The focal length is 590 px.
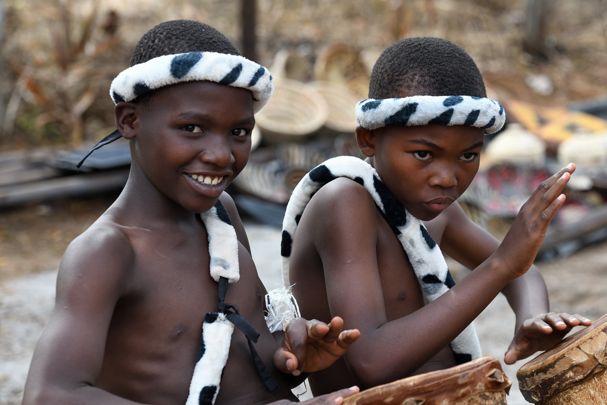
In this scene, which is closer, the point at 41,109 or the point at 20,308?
the point at 20,308

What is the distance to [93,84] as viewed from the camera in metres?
8.04

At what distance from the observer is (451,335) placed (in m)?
1.63

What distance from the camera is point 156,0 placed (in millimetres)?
10039

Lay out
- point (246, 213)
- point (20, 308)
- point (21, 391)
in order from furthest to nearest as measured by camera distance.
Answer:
1. point (246, 213)
2. point (20, 308)
3. point (21, 391)

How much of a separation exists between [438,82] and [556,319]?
0.80 metres

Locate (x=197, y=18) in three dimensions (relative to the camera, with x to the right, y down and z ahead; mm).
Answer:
(-1554, -2684, 8703)

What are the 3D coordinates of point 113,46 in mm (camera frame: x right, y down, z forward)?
(-2763, -2268, 8672)

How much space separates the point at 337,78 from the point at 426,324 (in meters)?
8.39

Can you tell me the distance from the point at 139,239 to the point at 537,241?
1.07 meters

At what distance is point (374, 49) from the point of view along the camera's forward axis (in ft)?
36.3

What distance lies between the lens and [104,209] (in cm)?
645

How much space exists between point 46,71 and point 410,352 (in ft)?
26.2

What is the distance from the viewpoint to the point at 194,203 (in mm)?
1577

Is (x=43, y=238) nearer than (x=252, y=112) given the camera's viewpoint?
No

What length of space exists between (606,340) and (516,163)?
575cm

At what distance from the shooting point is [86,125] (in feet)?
26.8

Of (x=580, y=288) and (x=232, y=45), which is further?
(x=580, y=288)

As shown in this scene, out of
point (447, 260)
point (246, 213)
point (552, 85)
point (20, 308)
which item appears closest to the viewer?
point (20, 308)

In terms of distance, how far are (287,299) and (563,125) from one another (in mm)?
7383

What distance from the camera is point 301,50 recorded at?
11.1m

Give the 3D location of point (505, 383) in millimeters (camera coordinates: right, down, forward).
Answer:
(493, 442, 1451)

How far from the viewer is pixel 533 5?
1330cm
